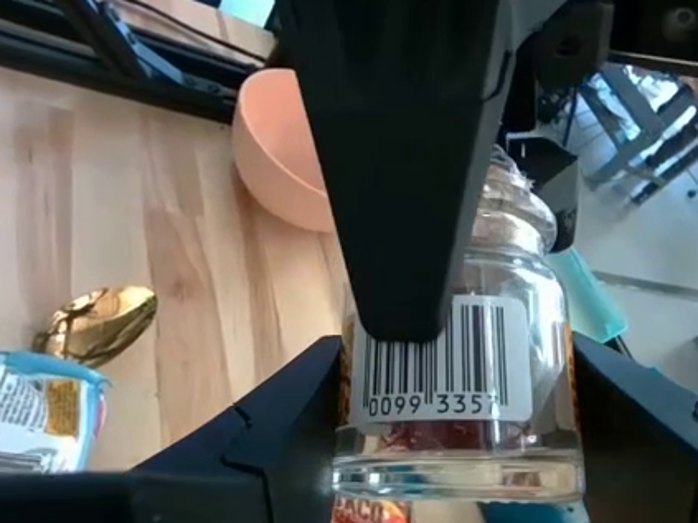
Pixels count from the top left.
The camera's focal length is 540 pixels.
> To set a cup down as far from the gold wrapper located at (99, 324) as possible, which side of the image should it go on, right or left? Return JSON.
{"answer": "right"}
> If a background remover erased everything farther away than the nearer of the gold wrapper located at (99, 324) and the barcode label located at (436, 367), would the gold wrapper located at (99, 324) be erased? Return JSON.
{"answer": "yes"}
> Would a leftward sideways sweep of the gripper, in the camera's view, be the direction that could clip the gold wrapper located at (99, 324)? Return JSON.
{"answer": "yes"}
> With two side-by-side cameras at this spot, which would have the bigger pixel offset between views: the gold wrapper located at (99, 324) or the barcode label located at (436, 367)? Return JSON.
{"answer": "the barcode label"}
